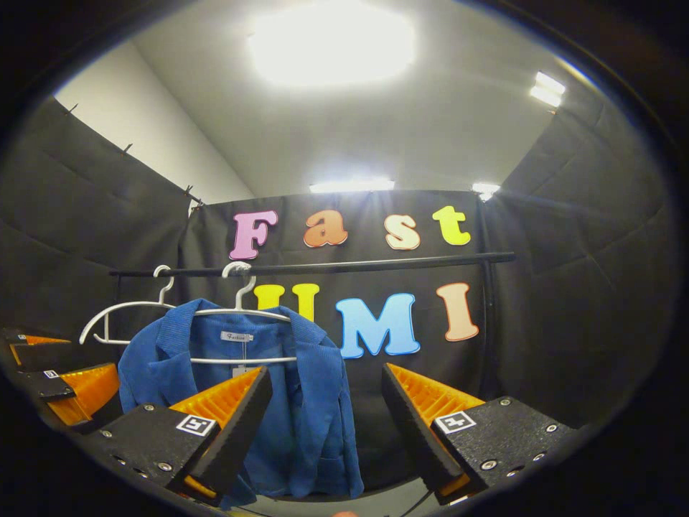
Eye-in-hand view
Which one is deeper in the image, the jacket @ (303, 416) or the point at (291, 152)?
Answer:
The point at (291, 152).
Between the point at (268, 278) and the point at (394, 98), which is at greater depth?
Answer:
It would be the point at (394, 98).
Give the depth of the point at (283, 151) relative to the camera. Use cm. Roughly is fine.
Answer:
Looks like 241cm.
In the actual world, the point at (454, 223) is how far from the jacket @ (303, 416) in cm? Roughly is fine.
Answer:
I get 116cm.
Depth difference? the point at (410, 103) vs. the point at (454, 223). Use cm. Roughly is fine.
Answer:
62cm more distance.
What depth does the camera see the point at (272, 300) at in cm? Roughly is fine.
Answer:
Approximately 104cm.
